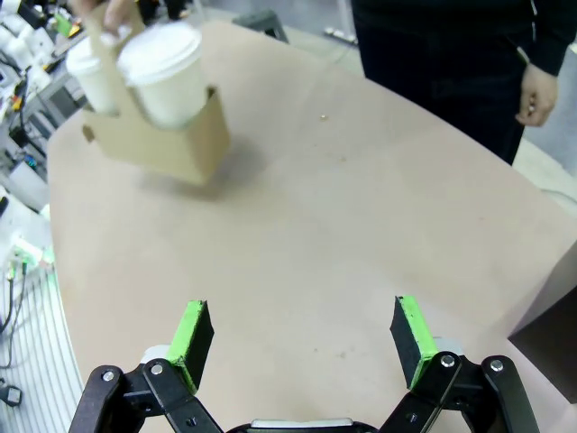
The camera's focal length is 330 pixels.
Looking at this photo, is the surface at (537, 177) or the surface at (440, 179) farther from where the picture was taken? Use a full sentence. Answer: When the surface at (537, 177) and the surface at (440, 179) are compared by camera distance, the farther is the surface at (537, 177).
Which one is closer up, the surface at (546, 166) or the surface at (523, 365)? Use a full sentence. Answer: In the comparison between the surface at (546, 166) and the surface at (523, 365), the closer to the camera is the surface at (523, 365).
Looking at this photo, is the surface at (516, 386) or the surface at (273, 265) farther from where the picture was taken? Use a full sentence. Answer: Of the pair the surface at (516, 386) and the surface at (273, 265), the one farther out is the surface at (273, 265).
